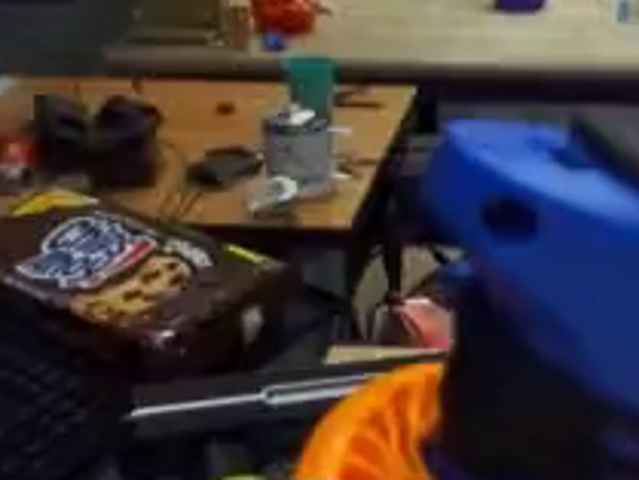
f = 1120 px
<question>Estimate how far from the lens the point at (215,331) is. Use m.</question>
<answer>0.88</answer>
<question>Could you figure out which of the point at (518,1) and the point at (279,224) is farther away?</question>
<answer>point at (518,1)</answer>
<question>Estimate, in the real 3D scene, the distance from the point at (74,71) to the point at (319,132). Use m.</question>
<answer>0.96</answer>
